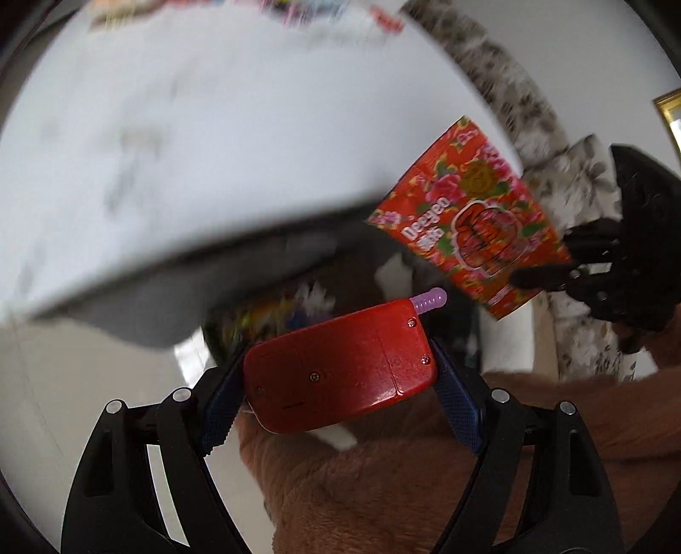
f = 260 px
Operator: What's the length of the vector from the spot at pixel (444,241) to the spot at pixel (509,110)?
1: 1.400 m
2: 0.670 m
3: 0.321 m
Robot: 1
Operator: What's the length of the vector from the spot at pixel (332,99) to the spot at pixel (277,70)?
1: 0.065 m
2: 0.032 m
3: 0.015 m
Robot: 1
Operator: What's the length of the vector from the spot at pixel (163,366) to the spot at pixel (162,119)?
1: 0.374 m
2: 0.812 m
Robot: 2
Operator: Work out how far the spot at pixel (509,110) is from the camera's viewpoint.
1: 0.940 m
2: 2.596 m
3: 0.566 m
4: 1.562 m
Robot: 1
Operator: Could you estimate how much farther the spot at pixel (163,366) is from the camera than the spot at pixel (444,241)?
1: 1.129 m
2: 2.482 m
3: 0.513 m
4: 5.456 m
Robot: 3
Operator: Under 0.3 m from the camera, the spot at pixel (277,70)?
1: Yes
2: No
Robot: 1
Operator: Roughly how much farther back than the spot at pixel (162,119) is the spot at pixel (332,99)?
1: 0.043 m
2: 0.078 m
Robot: 2
Operator: How far off is the spot at pixel (158,157) from whoever took this picture?
1: 0.278 m
2: 0.062 m
3: 0.131 m
Robot: 3
